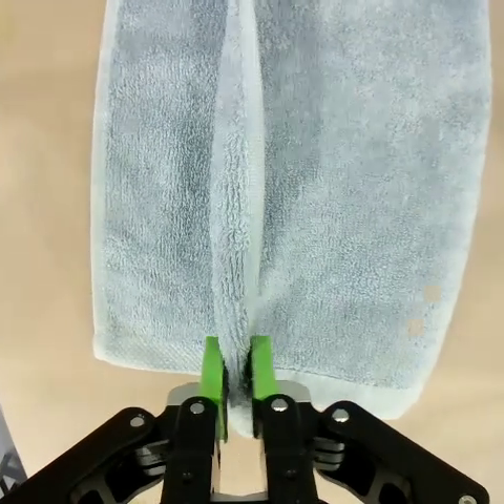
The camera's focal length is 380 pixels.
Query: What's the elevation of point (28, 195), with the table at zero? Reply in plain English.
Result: Its height is 0 mm.
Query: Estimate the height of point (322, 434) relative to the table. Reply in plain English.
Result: Its height is 94 mm.
